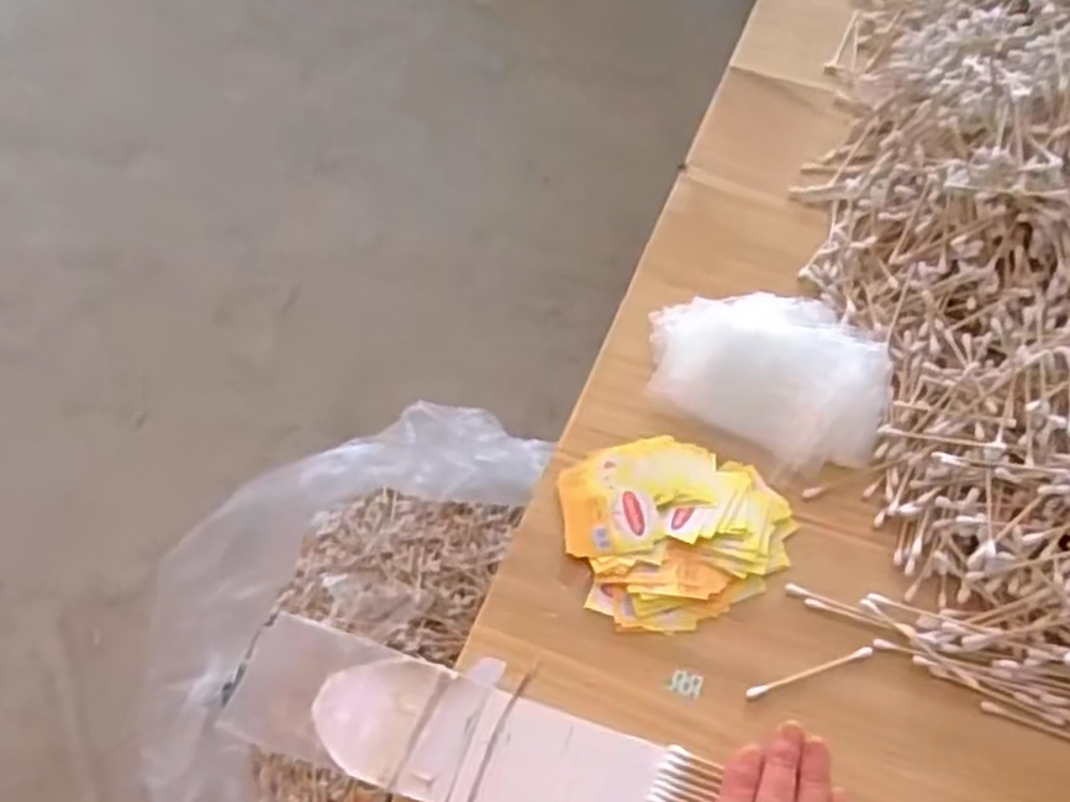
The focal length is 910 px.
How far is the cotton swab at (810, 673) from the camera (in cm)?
46.7
